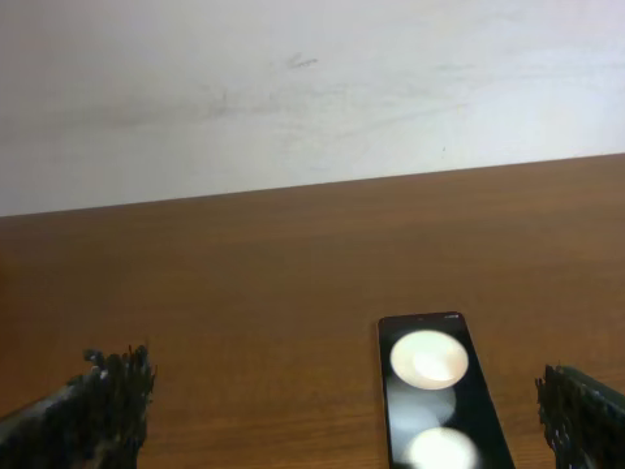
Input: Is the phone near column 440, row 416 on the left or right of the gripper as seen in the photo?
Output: Right
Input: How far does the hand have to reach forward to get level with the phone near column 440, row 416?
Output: 123 mm
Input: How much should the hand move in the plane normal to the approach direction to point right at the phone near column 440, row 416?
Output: Right 57 mm, down 152 mm
